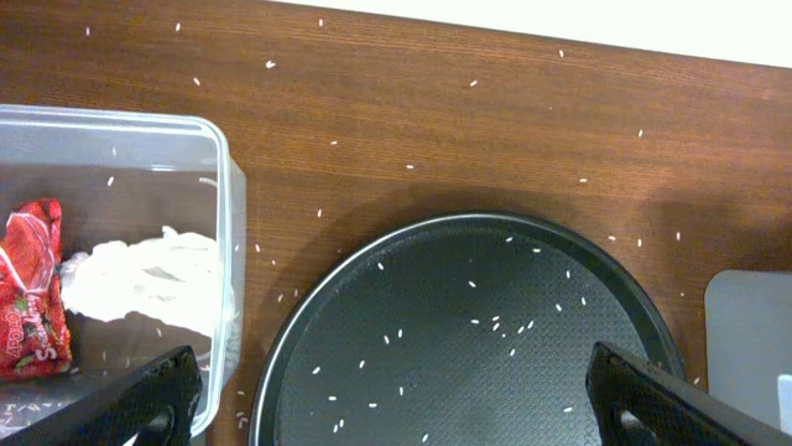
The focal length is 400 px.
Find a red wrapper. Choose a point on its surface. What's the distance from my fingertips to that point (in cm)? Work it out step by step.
Where the fingertips would meet: at (393, 366), depth ≈ 9.5 cm
Red wrapper: at (34, 332), depth ≈ 29.2 cm
Ahead = object depth − fingertip depth = 29.2 − 9.5 = 19.7 cm
Right of the fingertips ≈ -26.5 cm
Down from the fingertips ≈ 4.6 cm
Total distance = √(ahead² + right² + down²) = √(19.7² + (-26.5)² + 4.6²) = 33.3 cm
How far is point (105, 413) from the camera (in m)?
0.066
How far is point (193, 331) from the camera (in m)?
0.315
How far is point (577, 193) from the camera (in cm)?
36.8
